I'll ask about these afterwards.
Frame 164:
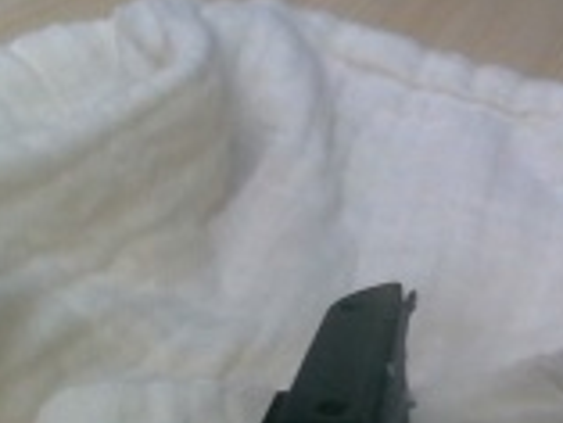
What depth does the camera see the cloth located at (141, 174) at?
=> That's 6.6 inches.
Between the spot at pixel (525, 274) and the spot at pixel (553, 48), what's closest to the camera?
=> The spot at pixel (525, 274) is closest.
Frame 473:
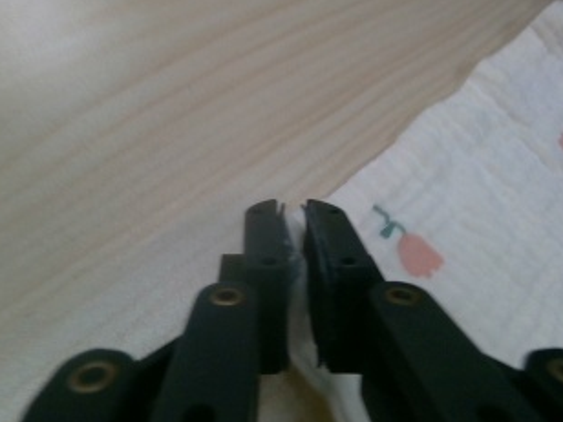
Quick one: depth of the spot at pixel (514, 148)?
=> I'd say 6.6 inches.
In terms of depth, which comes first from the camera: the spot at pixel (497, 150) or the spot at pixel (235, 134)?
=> the spot at pixel (235, 134)
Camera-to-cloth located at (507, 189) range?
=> Roughly 6.1 inches from the viewpoint.
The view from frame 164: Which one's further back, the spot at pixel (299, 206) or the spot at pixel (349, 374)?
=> The spot at pixel (299, 206) is the more distant one.
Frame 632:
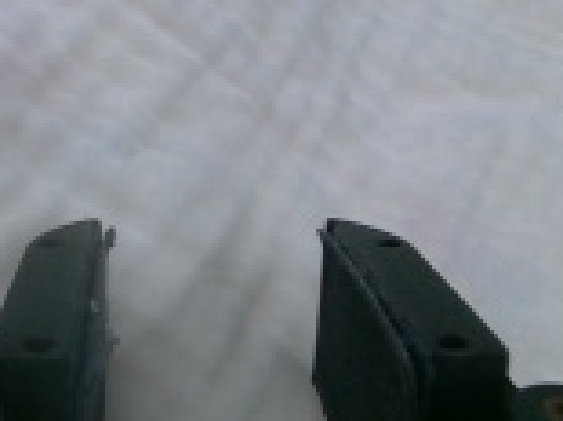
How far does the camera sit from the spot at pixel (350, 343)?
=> The depth is 3.6 inches.
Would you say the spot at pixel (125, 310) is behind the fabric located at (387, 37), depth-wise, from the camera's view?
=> No
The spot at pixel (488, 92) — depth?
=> I'd say 6.7 inches.
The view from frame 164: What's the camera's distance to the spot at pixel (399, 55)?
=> It's roughly 7.4 inches from the lens.
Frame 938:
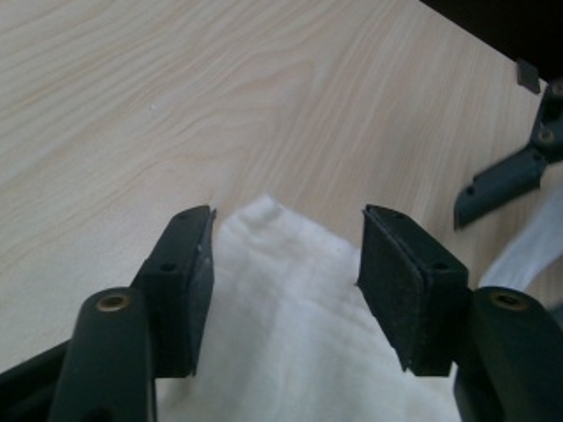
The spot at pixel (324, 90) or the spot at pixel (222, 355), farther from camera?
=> I think the spot at pixel (324, 90).
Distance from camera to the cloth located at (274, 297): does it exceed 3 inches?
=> Yes
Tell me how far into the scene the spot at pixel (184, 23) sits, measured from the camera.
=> Roughly 8.5 inches.
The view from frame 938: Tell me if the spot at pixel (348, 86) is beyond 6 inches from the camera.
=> Yes
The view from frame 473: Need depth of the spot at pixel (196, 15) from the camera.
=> About 6.2 inches from the camera.
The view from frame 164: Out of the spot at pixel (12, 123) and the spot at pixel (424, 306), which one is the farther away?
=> I'd go with the spot at pixel (12, 123).
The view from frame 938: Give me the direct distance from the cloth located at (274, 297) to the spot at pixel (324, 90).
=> Approximately 5.5 inches.
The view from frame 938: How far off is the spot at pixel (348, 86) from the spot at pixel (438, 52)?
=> roughly 4.9 inches
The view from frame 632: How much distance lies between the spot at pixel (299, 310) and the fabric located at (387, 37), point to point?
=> I get 2.6 inches.
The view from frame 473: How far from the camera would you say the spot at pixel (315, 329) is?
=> It's roughly 3.3 inches from the lens.
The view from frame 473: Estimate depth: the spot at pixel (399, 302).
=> Around 2.8 inches.
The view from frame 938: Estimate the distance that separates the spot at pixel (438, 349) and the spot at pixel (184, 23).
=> Straight line: 8.3 inches.
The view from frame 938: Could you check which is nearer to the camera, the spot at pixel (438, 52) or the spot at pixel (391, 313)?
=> The spot at pixel (391, 313), by the look of it.
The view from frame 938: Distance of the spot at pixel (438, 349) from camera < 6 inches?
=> Yes
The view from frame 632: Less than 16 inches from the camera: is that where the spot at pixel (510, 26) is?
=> Yes
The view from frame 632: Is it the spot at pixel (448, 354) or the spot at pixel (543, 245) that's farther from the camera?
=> It would be the spot at pixel (543, 245).
